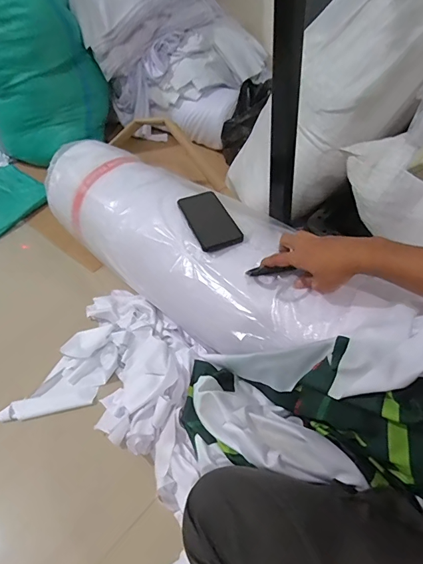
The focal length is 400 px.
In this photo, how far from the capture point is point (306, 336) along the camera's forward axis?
22.91 inches

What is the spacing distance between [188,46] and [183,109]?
186mm

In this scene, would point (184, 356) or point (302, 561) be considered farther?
point (184, 356)

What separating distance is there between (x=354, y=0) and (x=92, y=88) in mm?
870

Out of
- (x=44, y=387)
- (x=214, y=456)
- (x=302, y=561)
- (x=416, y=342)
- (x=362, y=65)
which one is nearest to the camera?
(x=302, y=561)

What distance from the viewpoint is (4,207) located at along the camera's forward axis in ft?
3.93

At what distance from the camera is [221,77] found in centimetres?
130.4

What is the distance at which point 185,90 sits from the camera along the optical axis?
1.25 m

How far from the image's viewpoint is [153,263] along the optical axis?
2.494ft

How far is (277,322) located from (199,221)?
248 millimetres

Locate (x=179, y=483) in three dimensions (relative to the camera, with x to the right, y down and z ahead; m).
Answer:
(-0.048, 0.306, 0.605)

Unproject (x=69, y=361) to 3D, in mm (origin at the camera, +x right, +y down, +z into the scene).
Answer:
(-286, 160, 805)

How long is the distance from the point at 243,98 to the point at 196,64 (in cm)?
20.9

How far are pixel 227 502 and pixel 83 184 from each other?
27.86 inches

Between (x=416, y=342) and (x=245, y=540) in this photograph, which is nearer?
(x=245, y=540)

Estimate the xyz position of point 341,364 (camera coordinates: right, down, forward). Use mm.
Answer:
(174, 110, 535)

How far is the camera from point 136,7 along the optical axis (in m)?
1.16

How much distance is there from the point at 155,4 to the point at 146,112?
1.010 ft

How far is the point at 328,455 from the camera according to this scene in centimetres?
53.4

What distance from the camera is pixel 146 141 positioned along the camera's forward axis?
4.632 ft

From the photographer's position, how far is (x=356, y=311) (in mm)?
570

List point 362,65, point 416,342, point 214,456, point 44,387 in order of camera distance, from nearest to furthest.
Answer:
point 416,342, point 214,456, point 362,65, point 44,387

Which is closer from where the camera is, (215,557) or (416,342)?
(215,557)
